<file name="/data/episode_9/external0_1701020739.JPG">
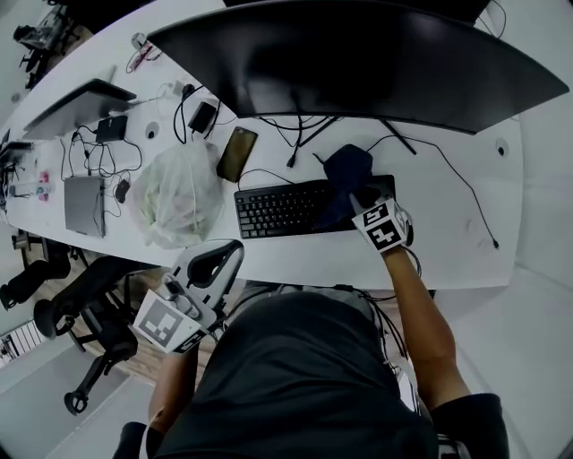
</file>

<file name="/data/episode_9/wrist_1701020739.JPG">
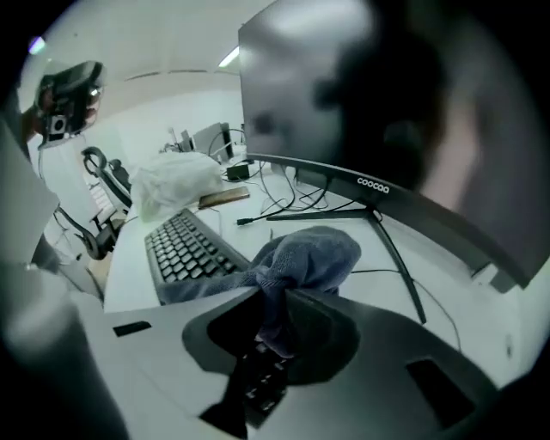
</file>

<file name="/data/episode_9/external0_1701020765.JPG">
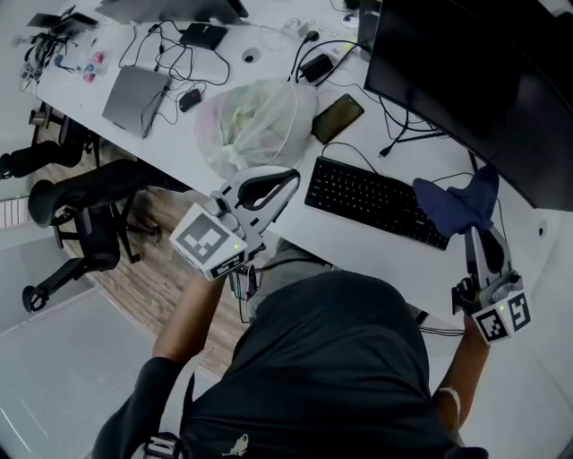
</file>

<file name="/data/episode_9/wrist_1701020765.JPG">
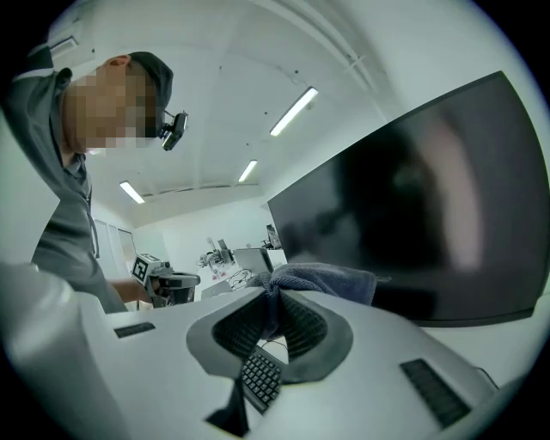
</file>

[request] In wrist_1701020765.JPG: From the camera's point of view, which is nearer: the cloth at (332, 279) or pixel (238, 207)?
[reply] The cloth at (332, 279)
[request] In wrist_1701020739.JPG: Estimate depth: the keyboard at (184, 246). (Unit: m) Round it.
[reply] 0.20 m
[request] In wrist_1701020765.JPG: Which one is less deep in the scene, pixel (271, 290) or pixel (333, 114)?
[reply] Pixel (271, 290)
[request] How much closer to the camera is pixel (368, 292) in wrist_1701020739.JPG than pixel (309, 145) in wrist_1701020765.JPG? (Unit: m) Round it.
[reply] 2.70 m
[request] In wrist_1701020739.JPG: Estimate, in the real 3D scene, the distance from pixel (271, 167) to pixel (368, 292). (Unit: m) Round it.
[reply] 0.46 m
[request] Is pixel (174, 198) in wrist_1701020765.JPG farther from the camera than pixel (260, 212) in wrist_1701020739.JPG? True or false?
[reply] True
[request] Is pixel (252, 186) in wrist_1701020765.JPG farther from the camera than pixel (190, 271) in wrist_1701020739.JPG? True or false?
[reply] True
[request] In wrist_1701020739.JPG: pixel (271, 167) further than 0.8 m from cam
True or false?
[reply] False
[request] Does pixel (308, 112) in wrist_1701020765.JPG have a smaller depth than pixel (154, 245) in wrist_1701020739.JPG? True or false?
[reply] False
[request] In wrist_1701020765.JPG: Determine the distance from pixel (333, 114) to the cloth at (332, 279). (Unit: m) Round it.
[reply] 3.26 m
